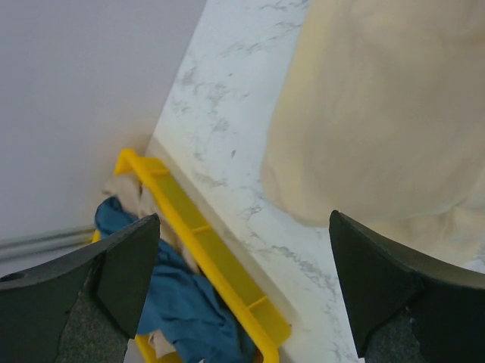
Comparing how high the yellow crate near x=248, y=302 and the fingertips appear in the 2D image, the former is lower.
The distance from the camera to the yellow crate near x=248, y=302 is 0.344 meters.
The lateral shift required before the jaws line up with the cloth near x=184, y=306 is 0.074 meters to the left.
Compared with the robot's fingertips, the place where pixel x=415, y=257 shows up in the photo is lower.
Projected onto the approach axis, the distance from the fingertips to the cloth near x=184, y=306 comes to 0.032 meters.
